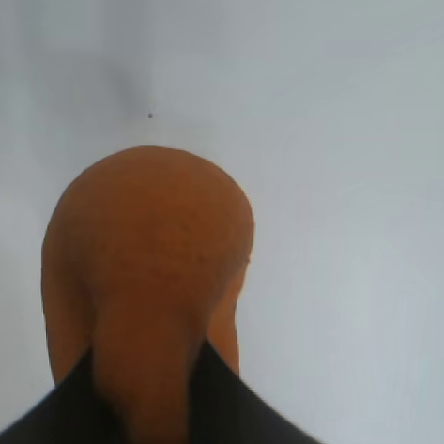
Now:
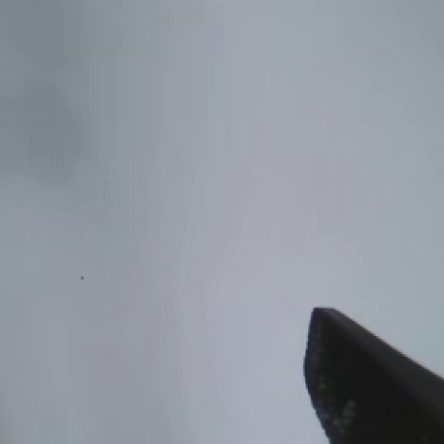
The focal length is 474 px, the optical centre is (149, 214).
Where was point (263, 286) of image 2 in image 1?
[402, 155]
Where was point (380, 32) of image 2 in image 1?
out of view
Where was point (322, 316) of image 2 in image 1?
on the gripper
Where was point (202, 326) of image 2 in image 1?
[309, 197]
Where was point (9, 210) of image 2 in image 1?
[86, 19]
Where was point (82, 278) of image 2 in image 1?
[164, 117]
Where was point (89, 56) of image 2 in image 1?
out of view
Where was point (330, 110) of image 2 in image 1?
out of view
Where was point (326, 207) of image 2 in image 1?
out of view
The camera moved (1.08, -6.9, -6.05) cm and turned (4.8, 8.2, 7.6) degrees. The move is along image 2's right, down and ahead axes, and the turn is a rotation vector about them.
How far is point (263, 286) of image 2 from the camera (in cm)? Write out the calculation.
In image 1: (402, 155)
Lens distortion: small
Without the rotation = (402, 155) rotated by (-4.8, -8.2, -7.6) degrees = (312, 171)
Disparity in y = 171 - 286 = -115 px
Pixels from centre = 171 - 214 = -43 px
Depth = (focal length × move down - pixels from centre × move ahead) / disparity = (474 × (-6.9) - (-43) × (-6.05)) / (-115) = (-3270.6 - 260.15) / (-115) = -3530.75 / (-115) = 30.7 cm
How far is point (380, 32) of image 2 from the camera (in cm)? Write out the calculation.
In image 1: out of view, so can't triangulate
Depth ≈ 30.8 cm
